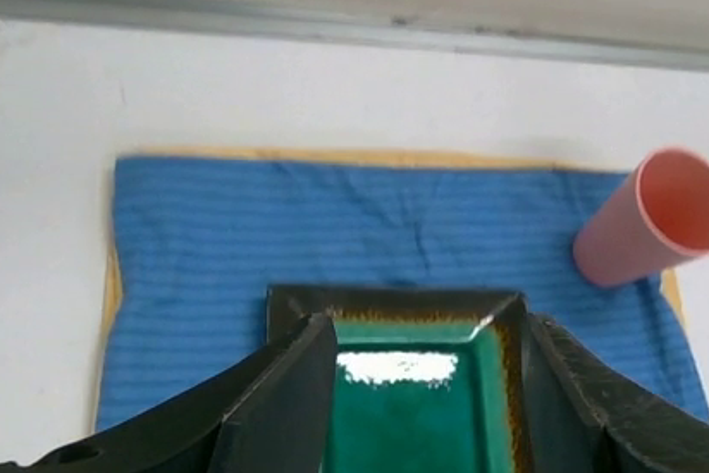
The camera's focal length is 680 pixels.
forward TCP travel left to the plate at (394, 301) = 21 centimeters
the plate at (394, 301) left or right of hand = left
